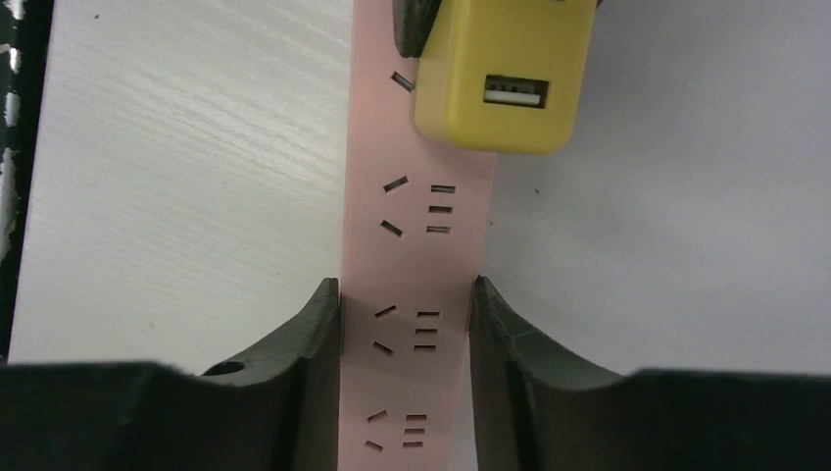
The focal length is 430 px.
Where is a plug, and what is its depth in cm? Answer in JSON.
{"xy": [506, 48], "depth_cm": 7.4}
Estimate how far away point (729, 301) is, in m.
0.17
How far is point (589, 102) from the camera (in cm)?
14.6
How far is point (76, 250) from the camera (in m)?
0.16
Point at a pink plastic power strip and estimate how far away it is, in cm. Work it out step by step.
Position in the image: (416, 181)
Endpoints: (344, 234), (482, 240)
Span in the image = √((482 − 344)² + (240 − 234)²) = 138 px
Actual span ≈ 4.1 cm
Distance from the camera = focal length × actual span ÷ span in the image = 430 × 4.1 ÷ 138 = 12.8 cm
